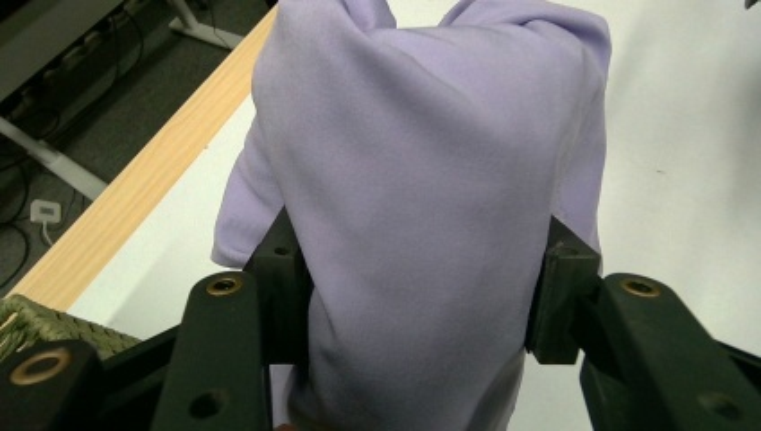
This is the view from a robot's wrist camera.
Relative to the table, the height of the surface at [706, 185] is 0.0 cm.
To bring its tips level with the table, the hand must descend 16.6 cm.
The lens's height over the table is 26.8 cm.
